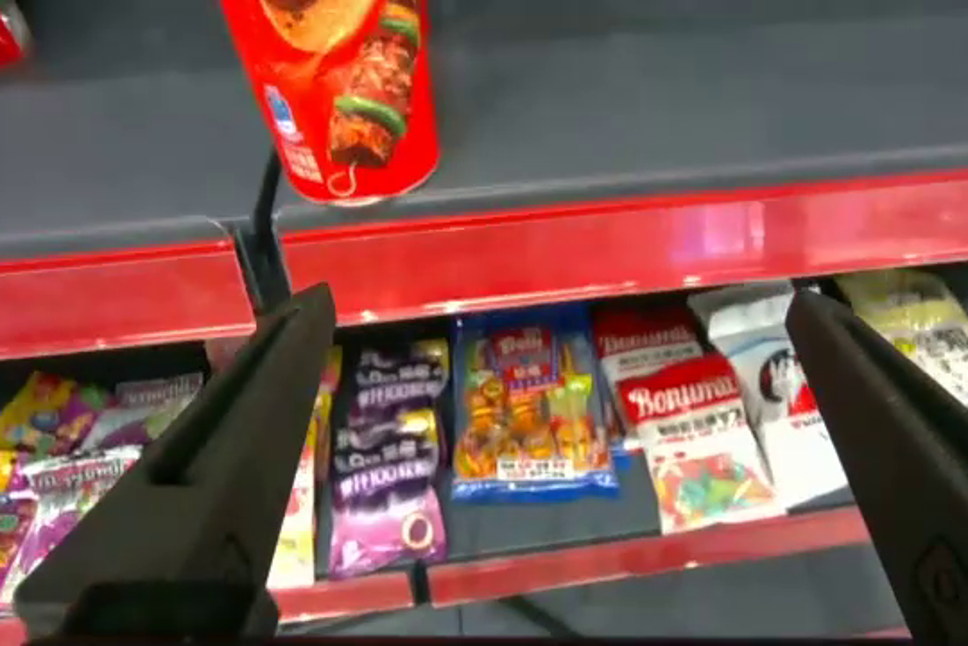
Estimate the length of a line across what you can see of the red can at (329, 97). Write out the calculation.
Actual size ≈ 5.9 cm
Edge pixels: (260, 104), (430, 88)
Size in the image = sqrt((430 - 260)^2 + (104 - 88)^2) = 171 px
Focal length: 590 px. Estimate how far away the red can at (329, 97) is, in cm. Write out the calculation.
Distance = focal length * actual size / size in the image = 590 * 5.9 / 171 = 20.4 cm
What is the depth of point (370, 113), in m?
0.202
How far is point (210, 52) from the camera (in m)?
0.318
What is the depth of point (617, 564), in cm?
55.8
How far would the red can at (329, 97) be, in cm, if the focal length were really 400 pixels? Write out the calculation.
Distance = focal length * actual size / size in the image = 400 * 5.9 / 171 = 13.8 cm
